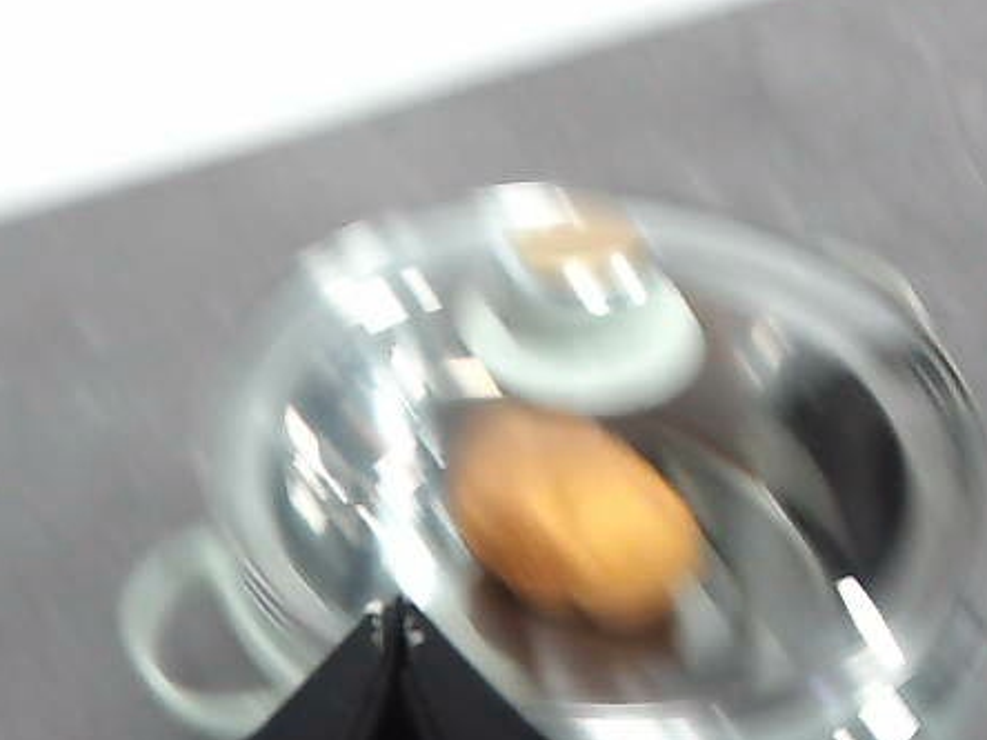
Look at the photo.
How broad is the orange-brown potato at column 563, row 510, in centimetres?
6.7
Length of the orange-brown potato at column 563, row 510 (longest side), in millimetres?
96
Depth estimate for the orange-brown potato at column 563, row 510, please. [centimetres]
34.6
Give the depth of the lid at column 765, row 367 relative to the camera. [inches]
15.2
